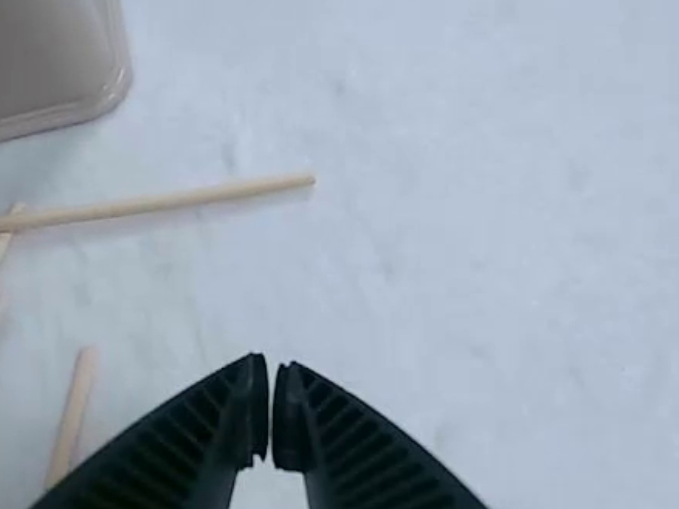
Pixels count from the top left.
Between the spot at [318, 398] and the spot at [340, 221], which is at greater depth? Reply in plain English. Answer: The spot at [340, 221], by depth.
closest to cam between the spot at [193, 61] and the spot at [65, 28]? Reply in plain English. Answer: That's the spot at [65, 28].
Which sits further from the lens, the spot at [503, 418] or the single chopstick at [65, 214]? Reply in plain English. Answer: The single chopstick at [65, 214], it's more distant.
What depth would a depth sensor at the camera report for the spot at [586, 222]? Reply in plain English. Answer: Looks like 22.0cm.
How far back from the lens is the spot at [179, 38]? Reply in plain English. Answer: The spot at [179, 38] sits about 26.3cm away.
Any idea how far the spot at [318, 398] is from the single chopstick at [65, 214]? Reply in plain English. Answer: It comes to 14.5cm.
